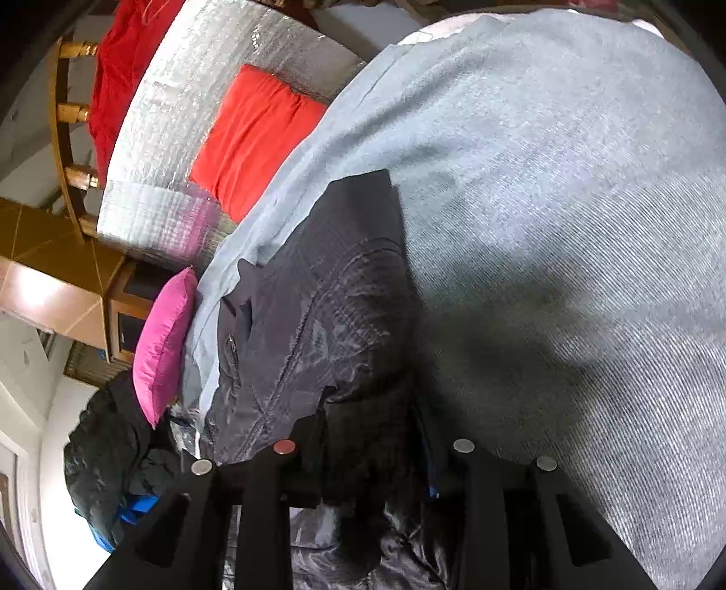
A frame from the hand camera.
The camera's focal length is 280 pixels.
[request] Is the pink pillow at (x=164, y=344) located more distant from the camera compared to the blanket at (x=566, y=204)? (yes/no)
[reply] Yes
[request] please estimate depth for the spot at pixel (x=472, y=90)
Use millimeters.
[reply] 134 millimeters
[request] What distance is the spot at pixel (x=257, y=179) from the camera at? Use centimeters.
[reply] 57.3 centimeters
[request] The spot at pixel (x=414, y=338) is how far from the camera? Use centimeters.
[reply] 14.3 centimeters
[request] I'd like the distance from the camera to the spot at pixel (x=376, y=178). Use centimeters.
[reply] 15.6 centimeters
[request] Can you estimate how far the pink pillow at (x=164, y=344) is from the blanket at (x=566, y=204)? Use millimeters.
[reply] 728 millimeters
